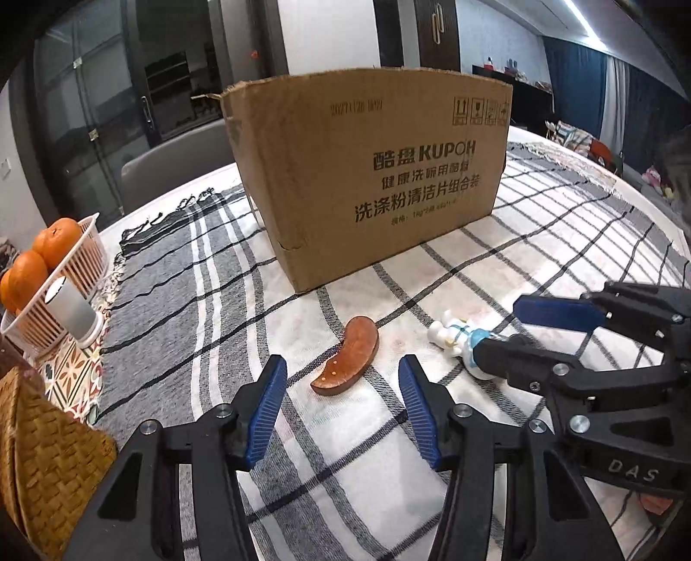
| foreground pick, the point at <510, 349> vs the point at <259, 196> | the point at <510, 349> |
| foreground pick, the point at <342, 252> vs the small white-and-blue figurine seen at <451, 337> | the small white-and-blue figurine seen at <451, 337> |
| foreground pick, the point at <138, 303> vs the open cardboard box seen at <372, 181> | the open cardboard box seen at <372, 181> |
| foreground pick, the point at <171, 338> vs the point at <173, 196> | the point at <171, 338> |
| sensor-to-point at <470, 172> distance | 19.3 centimetres |
